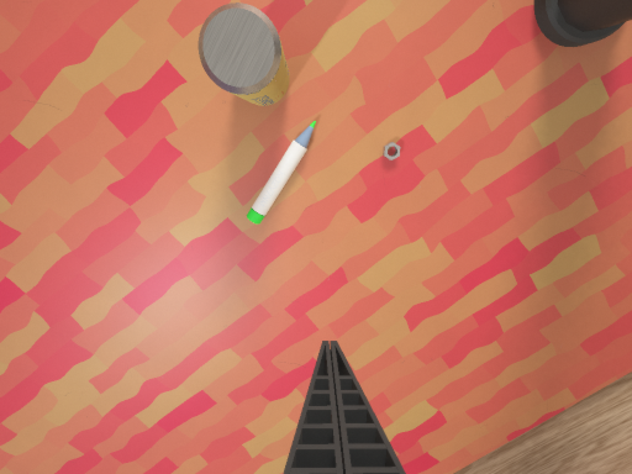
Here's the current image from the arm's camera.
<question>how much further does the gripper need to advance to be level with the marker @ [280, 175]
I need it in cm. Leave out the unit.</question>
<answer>24.0</answer>
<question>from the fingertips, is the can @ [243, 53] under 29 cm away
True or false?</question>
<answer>True</answer>
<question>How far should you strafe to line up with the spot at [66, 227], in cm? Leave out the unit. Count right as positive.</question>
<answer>-27.6</answer>
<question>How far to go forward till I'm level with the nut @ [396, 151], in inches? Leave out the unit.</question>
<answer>9.9</answer>
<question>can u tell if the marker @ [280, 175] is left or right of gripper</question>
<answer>left</answer>
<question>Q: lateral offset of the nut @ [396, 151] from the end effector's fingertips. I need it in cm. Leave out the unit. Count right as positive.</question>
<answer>8.6</answer>
